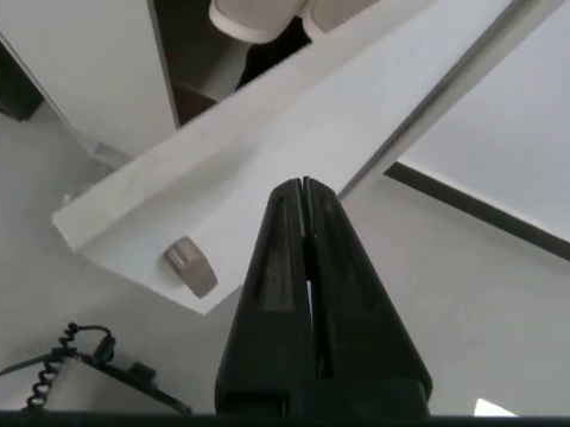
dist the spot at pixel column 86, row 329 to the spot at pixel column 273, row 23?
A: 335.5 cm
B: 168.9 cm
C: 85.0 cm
C
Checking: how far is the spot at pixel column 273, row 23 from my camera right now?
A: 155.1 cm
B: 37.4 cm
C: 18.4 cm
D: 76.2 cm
B
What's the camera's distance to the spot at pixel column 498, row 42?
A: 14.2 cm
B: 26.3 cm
B
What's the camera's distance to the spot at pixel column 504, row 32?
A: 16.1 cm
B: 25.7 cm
B
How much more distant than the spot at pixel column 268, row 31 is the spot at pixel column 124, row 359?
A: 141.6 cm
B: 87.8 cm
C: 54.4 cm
C
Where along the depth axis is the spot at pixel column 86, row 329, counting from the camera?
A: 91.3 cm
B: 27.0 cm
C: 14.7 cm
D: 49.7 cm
A
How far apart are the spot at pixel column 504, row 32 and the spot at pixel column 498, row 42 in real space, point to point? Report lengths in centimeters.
0.7 cm
